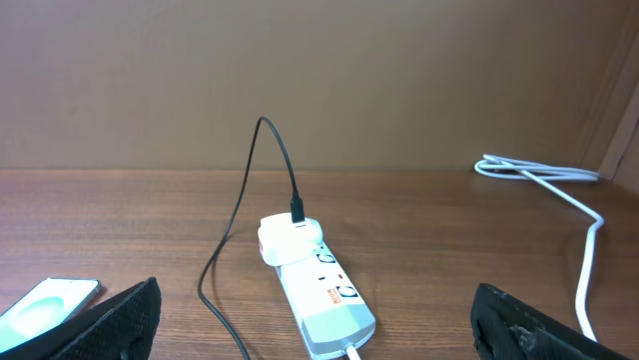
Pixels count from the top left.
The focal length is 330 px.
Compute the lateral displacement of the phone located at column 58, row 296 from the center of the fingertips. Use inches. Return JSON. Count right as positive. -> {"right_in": -10.5}
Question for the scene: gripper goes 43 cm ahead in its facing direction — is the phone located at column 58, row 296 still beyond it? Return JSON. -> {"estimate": false}
